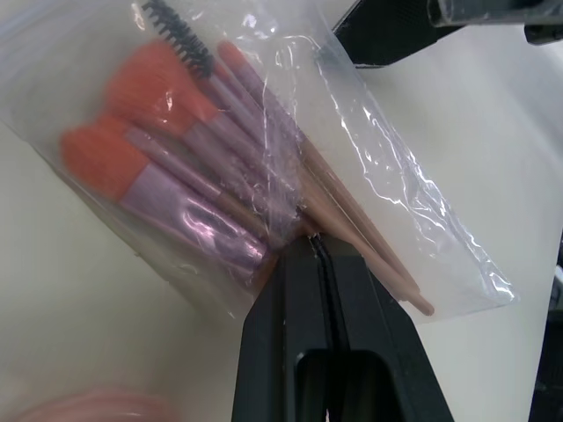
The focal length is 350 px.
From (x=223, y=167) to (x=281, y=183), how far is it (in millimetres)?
16

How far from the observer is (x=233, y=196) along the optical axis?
92mm

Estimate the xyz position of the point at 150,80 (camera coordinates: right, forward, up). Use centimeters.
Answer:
(-3.3, 8.9, 3.3)

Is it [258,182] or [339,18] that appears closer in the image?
[258,182]

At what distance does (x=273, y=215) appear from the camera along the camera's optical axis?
9.3 cm

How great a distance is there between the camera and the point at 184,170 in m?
0.089

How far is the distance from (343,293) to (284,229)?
1.25 inches

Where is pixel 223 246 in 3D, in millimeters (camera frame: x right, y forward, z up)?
(-14, 88, -9)

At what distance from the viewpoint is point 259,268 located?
0.089m

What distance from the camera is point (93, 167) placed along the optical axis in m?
0.083

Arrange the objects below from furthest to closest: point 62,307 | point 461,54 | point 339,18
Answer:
point 461,54, point 339,18, point 62,307

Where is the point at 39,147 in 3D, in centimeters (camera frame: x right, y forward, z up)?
(-5.9, 8.4, 1.5)

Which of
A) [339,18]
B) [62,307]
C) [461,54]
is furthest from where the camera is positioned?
[461,54]

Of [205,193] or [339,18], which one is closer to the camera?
[205,193]

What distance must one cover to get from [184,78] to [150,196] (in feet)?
0.107

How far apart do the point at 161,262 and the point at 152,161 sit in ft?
0.084

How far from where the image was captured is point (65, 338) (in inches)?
3.23

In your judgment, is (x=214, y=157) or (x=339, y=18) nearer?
(x=214, y=157)

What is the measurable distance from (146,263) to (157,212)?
0.047 ft

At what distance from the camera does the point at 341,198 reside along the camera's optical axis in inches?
4.04

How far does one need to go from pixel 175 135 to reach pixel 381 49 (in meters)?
0.082

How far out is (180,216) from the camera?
87 millimetres

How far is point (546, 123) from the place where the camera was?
22.6cm
